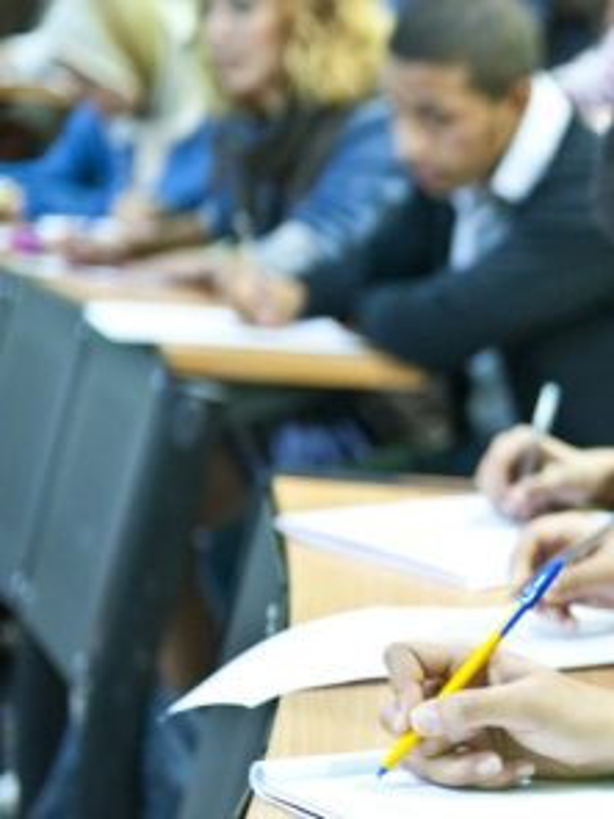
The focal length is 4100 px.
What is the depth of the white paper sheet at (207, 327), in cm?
401.0
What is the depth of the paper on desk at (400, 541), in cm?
314.4
